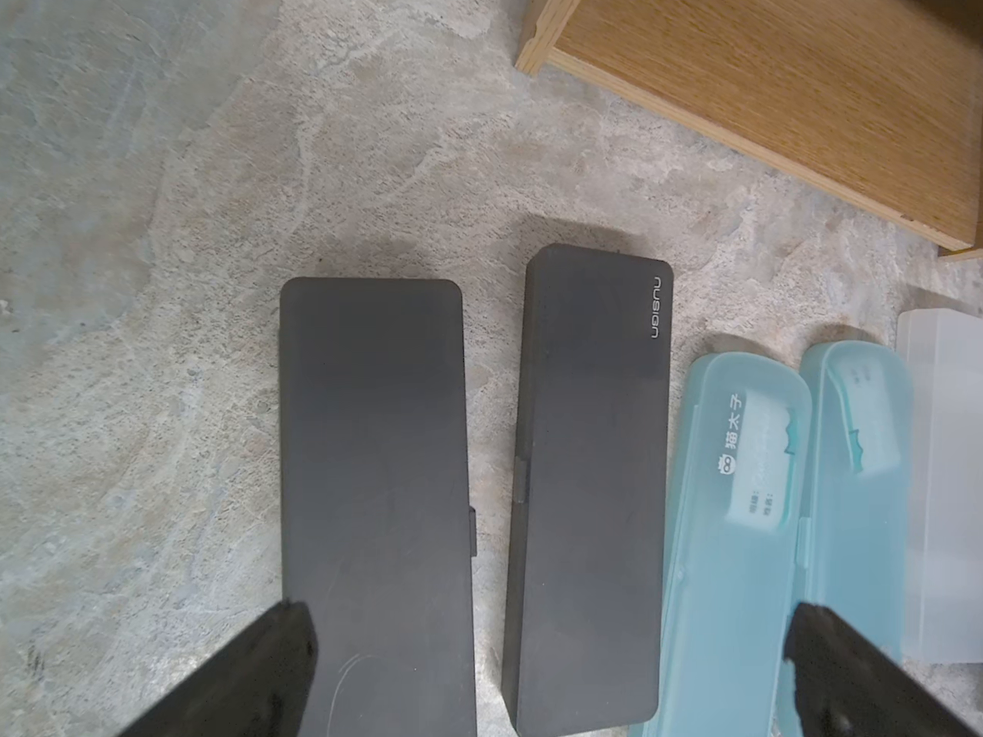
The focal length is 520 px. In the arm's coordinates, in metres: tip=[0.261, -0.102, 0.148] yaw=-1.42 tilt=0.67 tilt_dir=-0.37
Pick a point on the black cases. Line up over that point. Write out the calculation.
Black cases: at (378, 487)
Going straight down, the gripper lands at: (445, 494)
Gap right in the image: about -0.025 m
Gap up in the image: about 0.004 m
Image right, in the arm's axes = (cos(yaw), sin(yaw)) = (cos(-1.42), sin(-1.42)) = (0.150, -0.989)
Image up, in the arm's axes = (-sin(yaw), cos(yaw)) = (0.989, 0.150)
Move = gap right * image right + gap up * image up = -0.025 * (0.150, -0.989) + 0.004 * (0.989, 0.150) = (0.000, 0.025) m
New position = tip + move = (0.261, -0.102) + (0.000, 0.025) = (0.261, -0.077) m
Distance to move = sqrt(0.000^2 + 0.025^2) = 0.025 m
Lined up already (within 0.02 m)? 0.025 >= 0.02, so no
